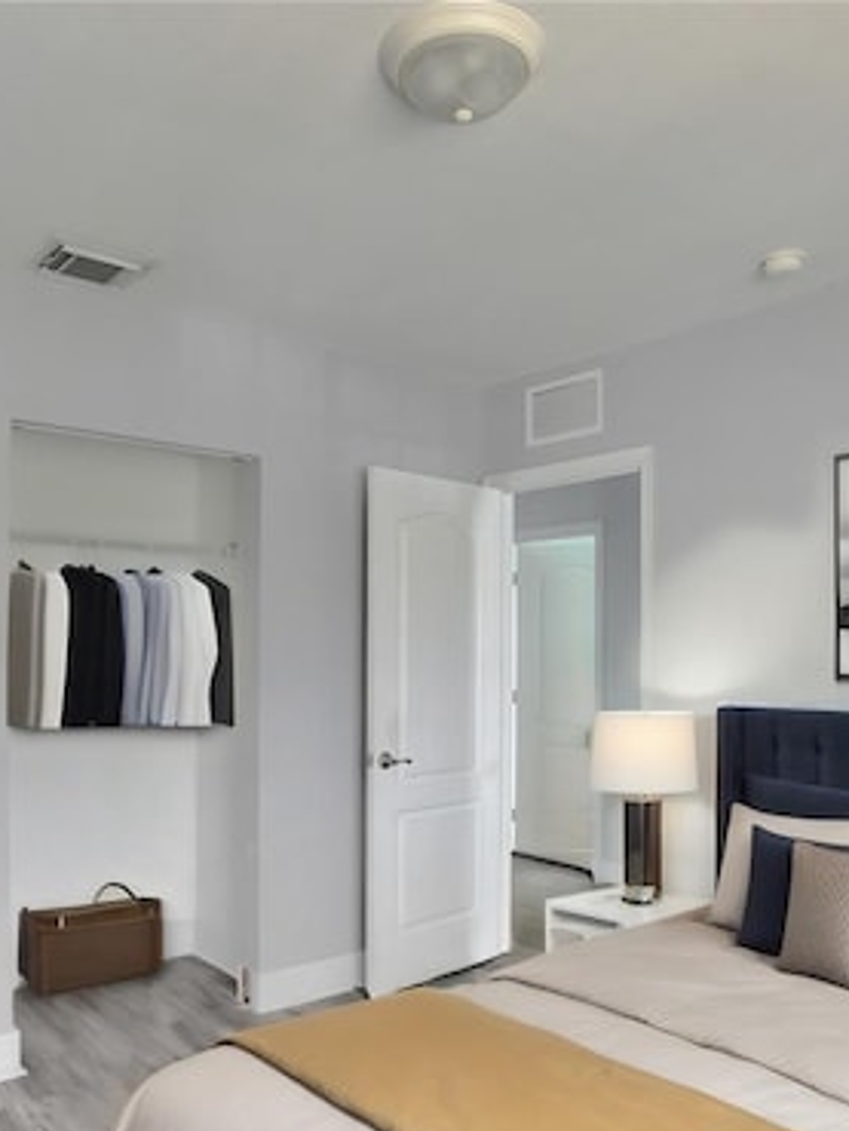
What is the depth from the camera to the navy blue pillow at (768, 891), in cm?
275.0
